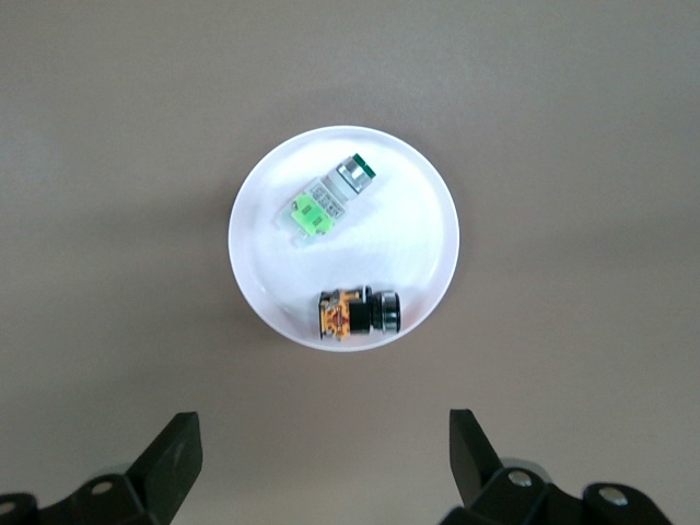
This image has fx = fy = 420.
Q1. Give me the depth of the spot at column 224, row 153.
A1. 13.1 inches.

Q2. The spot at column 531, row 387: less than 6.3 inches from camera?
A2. No.

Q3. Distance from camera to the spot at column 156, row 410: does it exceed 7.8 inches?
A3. Yes.

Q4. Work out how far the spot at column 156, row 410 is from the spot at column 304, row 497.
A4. 6.7 inches.

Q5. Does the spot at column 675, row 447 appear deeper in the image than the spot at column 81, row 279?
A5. Yes.

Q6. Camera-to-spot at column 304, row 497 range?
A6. 16.9 inches.

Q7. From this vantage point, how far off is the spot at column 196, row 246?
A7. 13.9 inches.

